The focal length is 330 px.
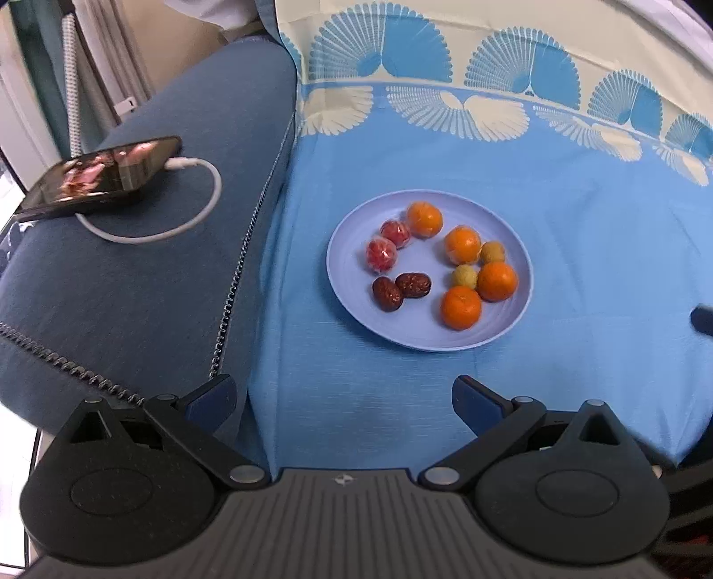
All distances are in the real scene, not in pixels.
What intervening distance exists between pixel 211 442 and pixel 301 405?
0.18m

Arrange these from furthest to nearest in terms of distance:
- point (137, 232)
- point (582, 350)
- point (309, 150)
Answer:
point (309, 150) → point (582, 350) → point (137, 232)

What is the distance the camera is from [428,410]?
0.797 ft

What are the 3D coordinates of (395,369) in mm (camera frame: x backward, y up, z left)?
(-264, -59, -39)

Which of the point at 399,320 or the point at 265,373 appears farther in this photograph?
the point at 399,320

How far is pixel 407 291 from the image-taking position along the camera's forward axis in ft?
0.96

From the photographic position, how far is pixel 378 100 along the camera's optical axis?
1.730 feet

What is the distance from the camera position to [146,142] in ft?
0.69

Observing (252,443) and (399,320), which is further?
(399,320)

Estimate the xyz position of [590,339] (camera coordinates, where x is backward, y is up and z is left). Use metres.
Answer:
(-0.259, -0.042, -0.239)

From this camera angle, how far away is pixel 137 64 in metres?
0.61

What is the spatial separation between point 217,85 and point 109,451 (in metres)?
0.42

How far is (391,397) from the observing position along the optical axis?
9.92 inches

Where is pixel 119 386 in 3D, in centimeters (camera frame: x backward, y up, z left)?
(-14.4, -4.9, 12.4)

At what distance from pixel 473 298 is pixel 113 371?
0.885ft

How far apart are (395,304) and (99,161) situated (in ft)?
0.93

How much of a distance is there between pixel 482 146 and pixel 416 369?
0.38 meters

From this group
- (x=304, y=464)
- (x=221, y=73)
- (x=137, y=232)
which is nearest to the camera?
(x=137, y=232)

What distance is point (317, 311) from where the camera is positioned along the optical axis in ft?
0.97

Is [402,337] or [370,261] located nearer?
[402,337]

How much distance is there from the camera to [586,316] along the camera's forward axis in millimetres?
274

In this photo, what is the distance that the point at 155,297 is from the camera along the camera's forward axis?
0.18 metres

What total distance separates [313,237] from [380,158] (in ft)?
0.61
